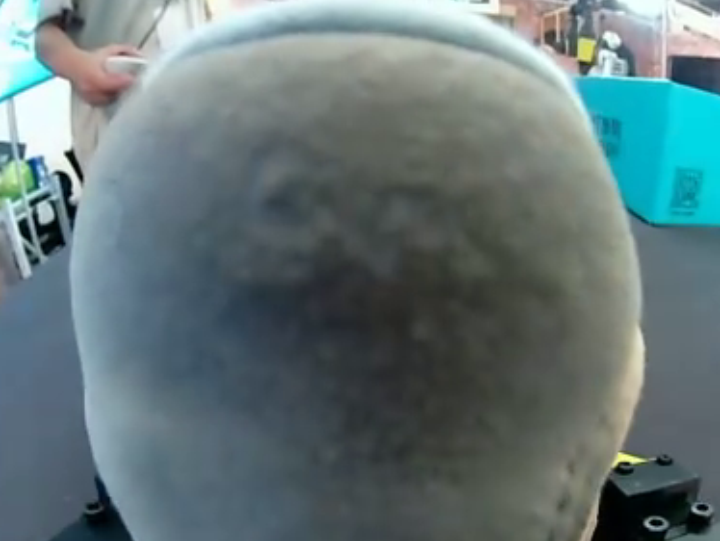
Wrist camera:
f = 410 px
Measured from the camera, the surface at (89, 489) is 11 cm away.
From the lens, the surface at (638, 478) is about 6 cm away.
The distance between the camera and the surface at (316, 233) comes out to 4 cm.
